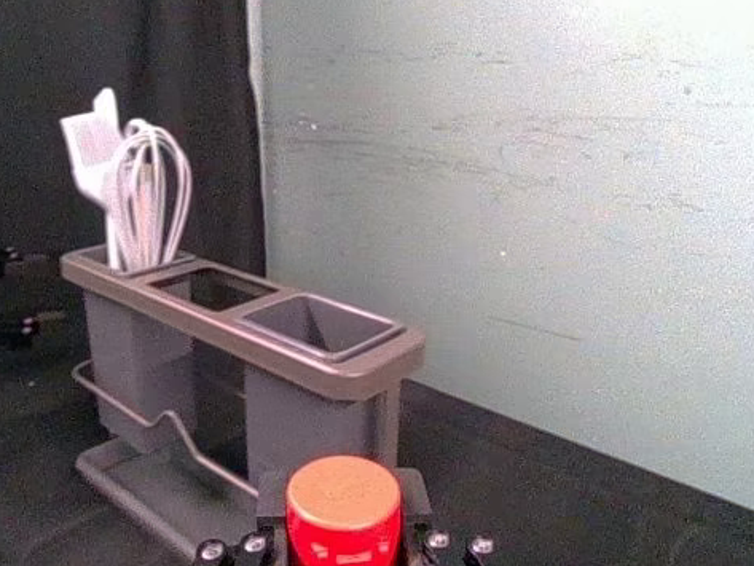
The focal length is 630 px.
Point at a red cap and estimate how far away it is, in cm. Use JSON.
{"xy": [341, 496], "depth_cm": 13.0}
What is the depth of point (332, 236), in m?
1.004
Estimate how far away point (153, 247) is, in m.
0.376
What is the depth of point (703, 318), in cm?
67.2
